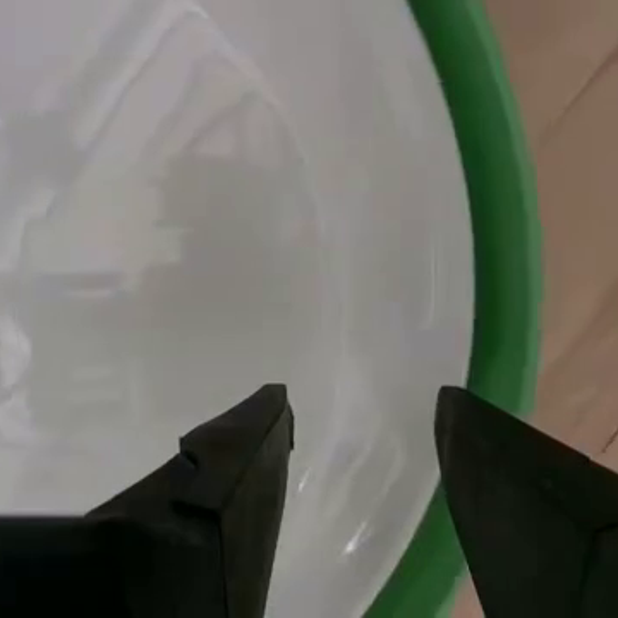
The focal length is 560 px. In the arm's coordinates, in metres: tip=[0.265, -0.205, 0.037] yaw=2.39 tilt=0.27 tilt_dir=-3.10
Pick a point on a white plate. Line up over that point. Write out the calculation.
White plate: pixel (105, 206)
Spot straight below the gripper: (306, 365)
Error right in the image: about -0.048 m
Error up in the image: about 0.040 m
Image right, in the arm's axes = (cos(yaw), sin(yaw)) = (cos(2.39), sin(2.39)) = (-0.731, 0.683)
Image up, in the arm's axes = (-sin(yaw), cos(yaw)) = (-0.683, -0.731)
Move = error right * image right + error up * image up = -0.048 * (-0.731, 0.683) + 0.040 * (-0.683, -0.731) = (0.008, -0.062) m
Goal = tip + move = (0.265, -0.205) + (0.008, -0.062) = (0.273, -0.267) m
Length of the move = sqrt(0.008^2 + (-0.062)^2) = 0.063 m
Lined up before moving (within 0.02 m)? 0.063 >= 0.02, so no
